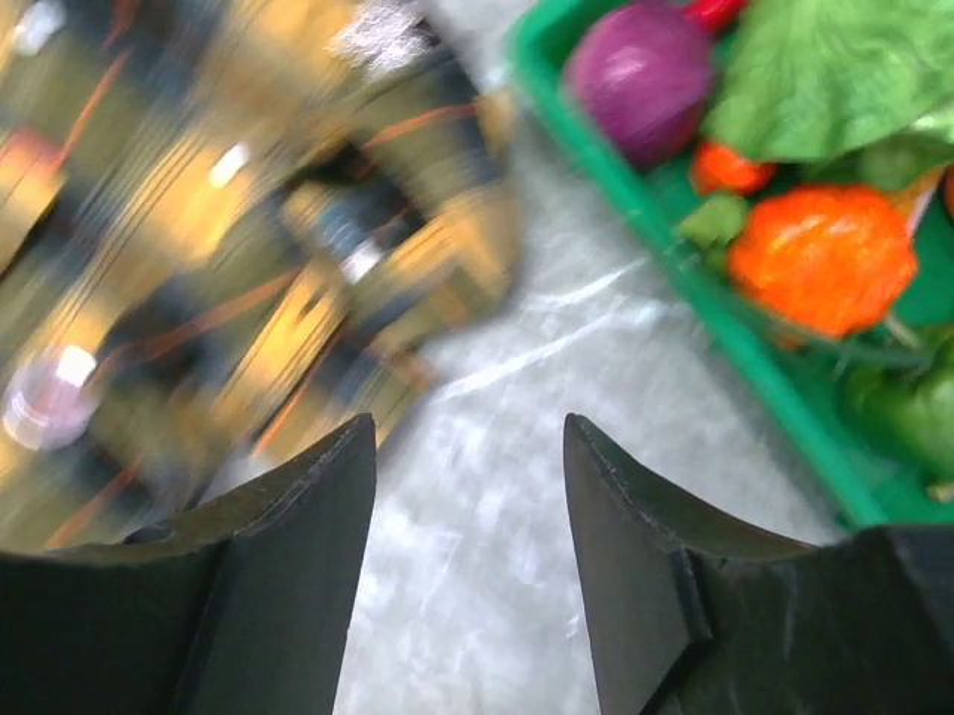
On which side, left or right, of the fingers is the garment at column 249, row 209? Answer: Left.
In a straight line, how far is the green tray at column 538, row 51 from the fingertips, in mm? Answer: 198 mm.
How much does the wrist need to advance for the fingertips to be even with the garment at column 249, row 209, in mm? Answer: 154 mm.
